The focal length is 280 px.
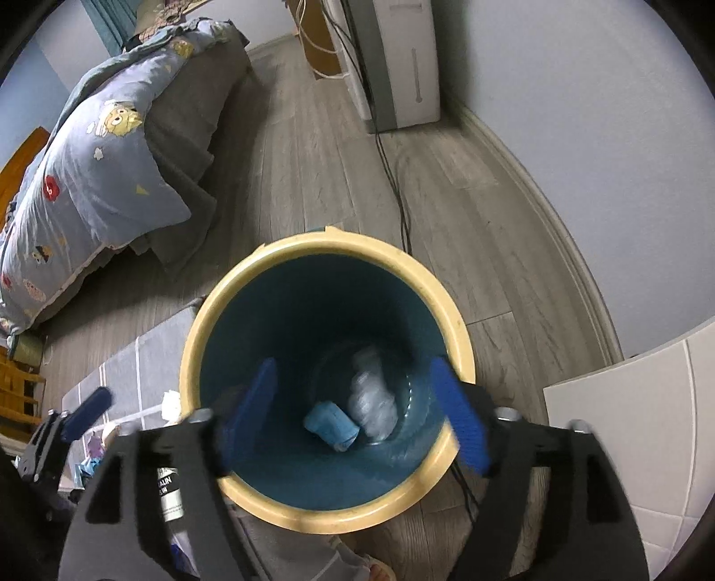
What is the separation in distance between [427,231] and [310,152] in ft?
1.485

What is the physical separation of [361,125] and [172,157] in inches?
22.58

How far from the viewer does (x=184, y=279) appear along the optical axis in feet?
2.109

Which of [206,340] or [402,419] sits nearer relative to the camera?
[206,340]

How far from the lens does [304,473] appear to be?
0.843 ft

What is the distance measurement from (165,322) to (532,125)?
695mm

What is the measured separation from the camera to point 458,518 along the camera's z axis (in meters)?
0.312

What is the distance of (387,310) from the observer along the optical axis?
31.6 cm

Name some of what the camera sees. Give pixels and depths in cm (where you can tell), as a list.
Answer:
- crumpled clear plastic wad (373, 402)
- bed (103, 148)
- white appliance (393, 58): 50.1 cm
- trash bin (322, 244): 24.6 cm

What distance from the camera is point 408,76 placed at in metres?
0.553

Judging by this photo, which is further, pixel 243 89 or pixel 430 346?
pixel 243 89

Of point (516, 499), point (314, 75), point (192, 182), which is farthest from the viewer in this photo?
point (314, 75)

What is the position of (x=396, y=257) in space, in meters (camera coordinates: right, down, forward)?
(0.035, -0.029, 0.224)

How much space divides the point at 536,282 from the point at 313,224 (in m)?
0.498

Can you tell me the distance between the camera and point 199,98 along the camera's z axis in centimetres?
70.5

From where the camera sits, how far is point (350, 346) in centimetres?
45.0

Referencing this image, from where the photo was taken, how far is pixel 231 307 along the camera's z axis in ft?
0.857

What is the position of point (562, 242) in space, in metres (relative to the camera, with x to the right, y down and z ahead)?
(0.398, -0.097, 0.407)
